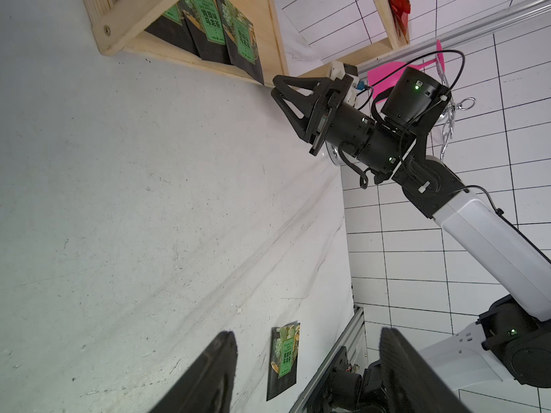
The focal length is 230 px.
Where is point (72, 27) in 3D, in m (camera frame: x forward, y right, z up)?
(0.201, -0.156, 0.131)

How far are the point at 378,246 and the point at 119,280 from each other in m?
0.67

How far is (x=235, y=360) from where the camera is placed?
3.89 inches

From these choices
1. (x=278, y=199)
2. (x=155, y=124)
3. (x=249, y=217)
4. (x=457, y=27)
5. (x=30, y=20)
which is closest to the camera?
(x=30, y=20)

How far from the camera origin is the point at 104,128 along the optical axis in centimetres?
21.3

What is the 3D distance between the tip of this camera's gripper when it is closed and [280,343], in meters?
0.32

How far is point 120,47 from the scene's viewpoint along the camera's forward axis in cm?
21.2

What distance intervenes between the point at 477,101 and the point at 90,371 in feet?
2.79

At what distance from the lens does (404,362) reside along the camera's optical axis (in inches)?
2.71

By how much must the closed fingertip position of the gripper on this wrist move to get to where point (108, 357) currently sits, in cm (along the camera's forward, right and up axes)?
(10.5, -14.2, -6.1)

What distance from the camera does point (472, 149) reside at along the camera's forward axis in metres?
0.56

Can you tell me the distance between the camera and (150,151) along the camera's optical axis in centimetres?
24.1

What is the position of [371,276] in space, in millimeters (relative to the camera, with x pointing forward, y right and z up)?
(710, 309, -210)

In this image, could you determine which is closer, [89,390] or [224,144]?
[89,390]

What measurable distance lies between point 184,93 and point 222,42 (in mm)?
81

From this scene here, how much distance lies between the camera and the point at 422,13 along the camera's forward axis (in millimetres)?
534

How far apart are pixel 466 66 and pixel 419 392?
0.81 metres

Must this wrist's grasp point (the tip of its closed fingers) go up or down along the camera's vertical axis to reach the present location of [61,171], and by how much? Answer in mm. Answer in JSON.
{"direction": "up", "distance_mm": 75}

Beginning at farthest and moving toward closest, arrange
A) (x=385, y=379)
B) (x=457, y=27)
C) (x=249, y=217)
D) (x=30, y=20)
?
(x=457, y=27) > (x=249, y=217) > (x=30, y=20) > (x=385, y=379)

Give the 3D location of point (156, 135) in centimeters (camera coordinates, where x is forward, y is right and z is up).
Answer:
(24.8, -11.7, 6.6)

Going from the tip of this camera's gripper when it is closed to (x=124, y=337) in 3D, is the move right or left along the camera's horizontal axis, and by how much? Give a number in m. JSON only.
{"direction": "left", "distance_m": 0.136}

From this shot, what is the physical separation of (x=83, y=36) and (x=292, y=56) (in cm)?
40.2

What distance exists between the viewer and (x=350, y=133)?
278 millimetres

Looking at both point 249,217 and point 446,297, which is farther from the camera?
point 446,297

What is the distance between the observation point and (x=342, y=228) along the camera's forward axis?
0.68m

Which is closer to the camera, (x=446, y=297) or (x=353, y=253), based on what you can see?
(x=446, y=297)

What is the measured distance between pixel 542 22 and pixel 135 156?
34.97 inches
